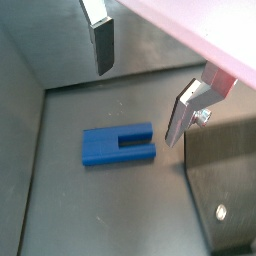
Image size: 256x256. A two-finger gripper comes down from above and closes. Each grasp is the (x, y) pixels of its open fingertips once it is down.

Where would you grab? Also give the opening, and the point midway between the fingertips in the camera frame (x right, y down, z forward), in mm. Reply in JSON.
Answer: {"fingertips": [[117, 124], [119, 172]], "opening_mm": 60, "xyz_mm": [-9, 19, 226]}

